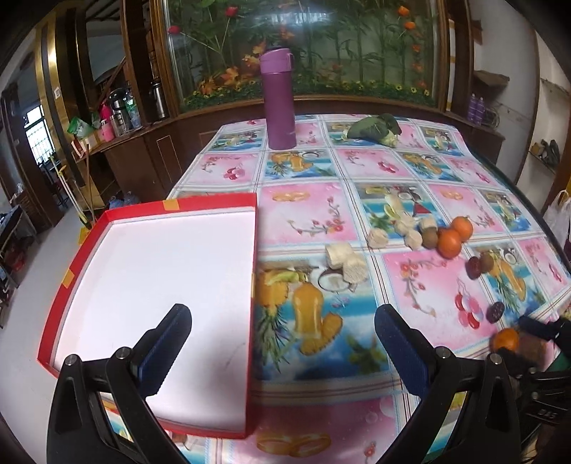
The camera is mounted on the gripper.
- the purple flask at [277, 104]/the green leafy vegetable at [375, 129] closer to camera: purple flask
- straight-line distance the purple flask at [277, 104] to the surface at [160, 354] (millimeters): 451
- larger camera distance the fruit-print tablecloth at [311, 221] or the surface at [165, 99]: surface at [165, 99]
- the fruit-print tablecloth at [311, 221]–the green leafy vegetable at [375, 129] distance (millimeters): 345
- the surface at [246, 423] depth (from camera) (millimeters): 105
- deeper of the surface at [197, 162] and the surface at [191, 68]: surface at [191, 68]
- the surface at [104, 322] ↔ the surface at [423, 321] distance (millimeters): 329
- range to the surface at [160, 354] (millimeters): 71
